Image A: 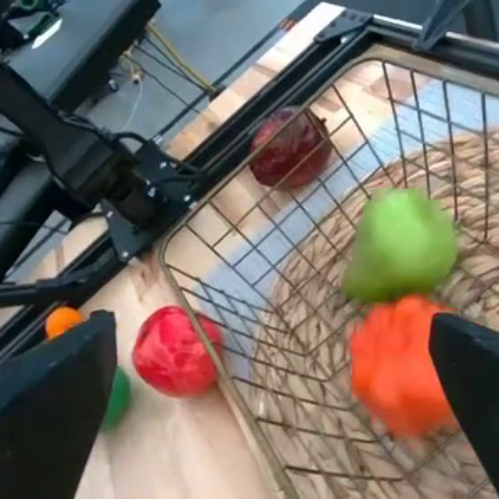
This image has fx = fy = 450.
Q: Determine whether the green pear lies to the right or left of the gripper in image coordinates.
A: right
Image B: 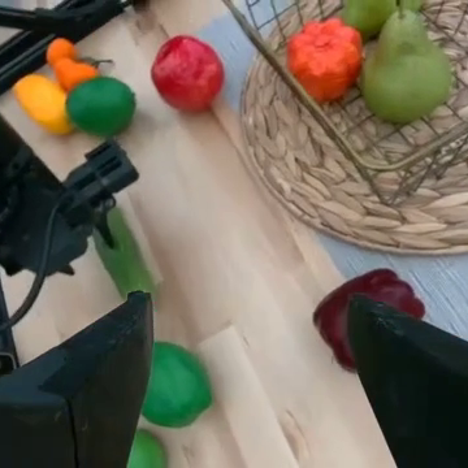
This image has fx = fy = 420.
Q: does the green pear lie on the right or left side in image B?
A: right
